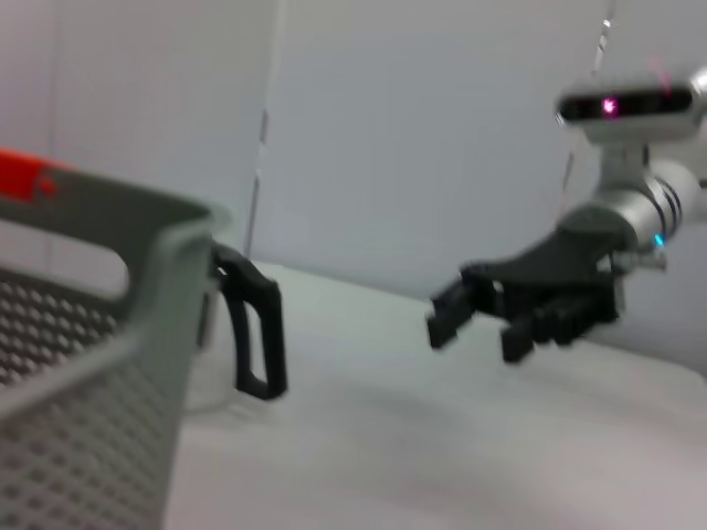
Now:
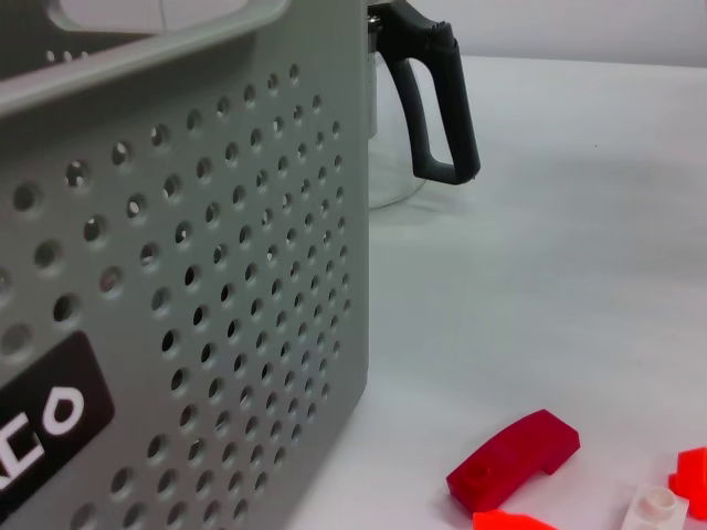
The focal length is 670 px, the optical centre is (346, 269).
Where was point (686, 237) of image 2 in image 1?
[429, 469]
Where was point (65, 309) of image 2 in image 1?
out of view
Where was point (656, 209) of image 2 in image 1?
[414, 440]
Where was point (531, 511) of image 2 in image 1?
out of view
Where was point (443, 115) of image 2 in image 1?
[264, 347]
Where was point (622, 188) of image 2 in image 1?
[395, 418]
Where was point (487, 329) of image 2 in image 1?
out of view
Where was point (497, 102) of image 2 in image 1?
[320, 322]
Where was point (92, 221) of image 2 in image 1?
out of view
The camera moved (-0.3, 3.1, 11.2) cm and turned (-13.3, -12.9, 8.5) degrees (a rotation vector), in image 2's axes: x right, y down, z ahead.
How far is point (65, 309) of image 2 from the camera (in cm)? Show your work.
Same point in image 1: out of view, so can't triangulate
Estimated depth ≈ 11.7 cm
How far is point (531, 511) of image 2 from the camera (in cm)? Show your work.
Same point in image 1: out of view, so can't triangulate
Estimated depth ≈ 22.3 cm
